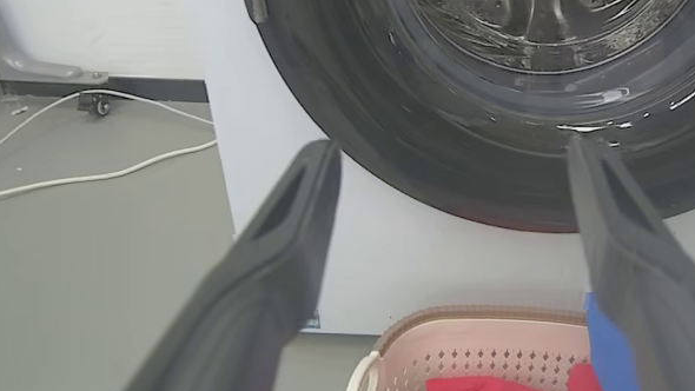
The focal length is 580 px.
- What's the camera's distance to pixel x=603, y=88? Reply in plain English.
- That's 48.3 cm.
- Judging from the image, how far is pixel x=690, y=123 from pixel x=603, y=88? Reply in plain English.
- It's about 8.5 cm.
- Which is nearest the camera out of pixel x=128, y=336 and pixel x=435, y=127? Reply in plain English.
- That's pixel x=435, y=127.
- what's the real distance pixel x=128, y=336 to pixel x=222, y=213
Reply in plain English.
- They're about 23.2 cm apart.
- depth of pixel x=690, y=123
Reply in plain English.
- 42.7 cm or so.
